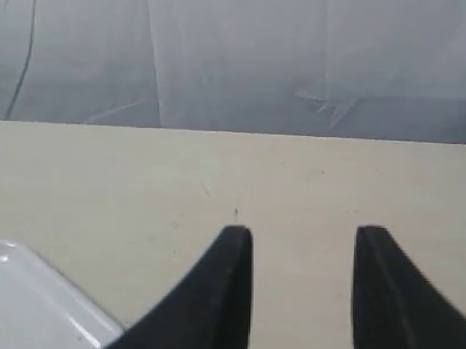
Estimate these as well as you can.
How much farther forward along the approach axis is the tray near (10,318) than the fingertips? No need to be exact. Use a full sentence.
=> Moving straight along its axis, the tool tip reaches the level of the tray near (10,318) after 24 cm.
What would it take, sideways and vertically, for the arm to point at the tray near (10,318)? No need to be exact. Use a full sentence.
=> In the wrist camera view, aligning the jaws with the tray near (10,318) takes a move of 21 cm to the left and 21 cm down.
